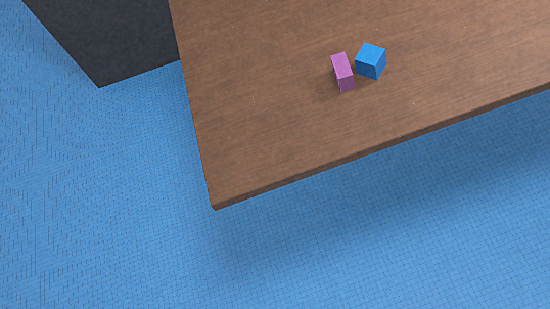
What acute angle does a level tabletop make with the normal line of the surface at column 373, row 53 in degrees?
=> 90 deg
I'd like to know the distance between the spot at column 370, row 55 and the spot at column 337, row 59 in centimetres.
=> 7 cm
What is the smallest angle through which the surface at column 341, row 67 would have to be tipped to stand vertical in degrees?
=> 90 deg
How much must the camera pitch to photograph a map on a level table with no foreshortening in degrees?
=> 33 deg
